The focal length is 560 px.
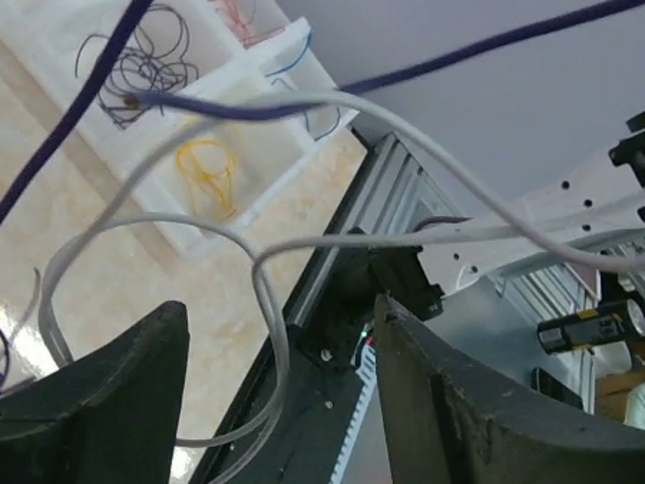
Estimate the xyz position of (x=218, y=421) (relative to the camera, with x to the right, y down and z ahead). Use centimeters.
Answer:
(-9.5, 16.4, 50.3)

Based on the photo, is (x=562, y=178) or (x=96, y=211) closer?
(x=562, y=178)

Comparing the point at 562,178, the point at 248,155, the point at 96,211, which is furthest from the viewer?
the point at 248,155

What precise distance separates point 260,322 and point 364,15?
0.450 metres

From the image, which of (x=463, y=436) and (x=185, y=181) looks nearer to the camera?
(x=463, y=436)

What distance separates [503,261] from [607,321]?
445 mm

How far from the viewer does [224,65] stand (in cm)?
55.2

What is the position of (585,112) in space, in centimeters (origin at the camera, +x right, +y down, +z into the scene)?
(34.3, -17.0, 75.9)

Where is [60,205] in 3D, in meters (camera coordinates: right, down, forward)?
(-0.226, -0.032, 0.466)

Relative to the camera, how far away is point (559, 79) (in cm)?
74.0

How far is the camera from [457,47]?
0.754m

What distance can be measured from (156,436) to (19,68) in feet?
1.579

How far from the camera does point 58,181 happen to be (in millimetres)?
471

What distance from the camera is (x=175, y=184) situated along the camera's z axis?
21.68 inches

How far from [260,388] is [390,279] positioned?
168mm

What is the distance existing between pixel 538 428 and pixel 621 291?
1106 mm

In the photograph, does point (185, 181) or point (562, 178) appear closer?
point (562, 178)

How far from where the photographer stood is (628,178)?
0.419m

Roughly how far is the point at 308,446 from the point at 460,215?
0.505 metres

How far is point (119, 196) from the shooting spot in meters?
0.488

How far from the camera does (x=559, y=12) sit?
68.8 centimetres

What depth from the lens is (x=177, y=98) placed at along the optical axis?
19.02 inches

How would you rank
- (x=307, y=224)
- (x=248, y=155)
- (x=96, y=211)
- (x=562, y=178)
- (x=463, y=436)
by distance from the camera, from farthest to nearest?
(x=307, y=224) > (x=248, y=155) > (x=96, y=211) > (x=562, y=178) > (x=463, y=436)
